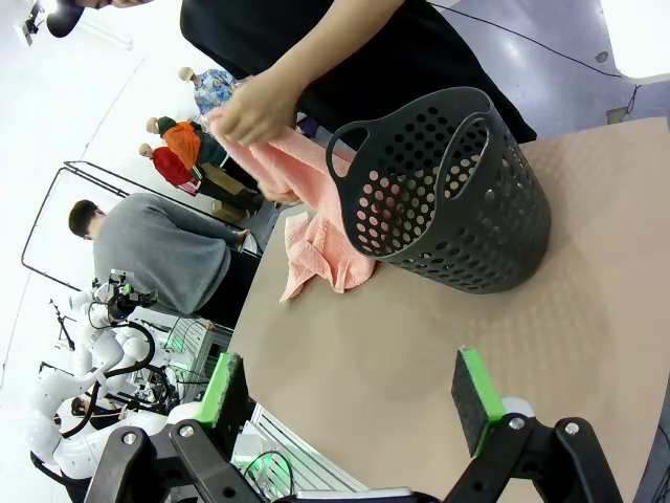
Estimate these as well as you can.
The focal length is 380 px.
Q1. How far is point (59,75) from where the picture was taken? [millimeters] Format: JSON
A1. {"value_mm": 2639}

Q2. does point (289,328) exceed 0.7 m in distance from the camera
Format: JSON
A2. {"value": true}

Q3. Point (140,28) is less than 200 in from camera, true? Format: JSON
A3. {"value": true}

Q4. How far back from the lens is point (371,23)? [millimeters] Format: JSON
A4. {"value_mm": 492}

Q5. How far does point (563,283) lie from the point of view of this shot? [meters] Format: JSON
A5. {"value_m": 0.420}

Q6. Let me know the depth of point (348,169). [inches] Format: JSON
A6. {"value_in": 21.2}

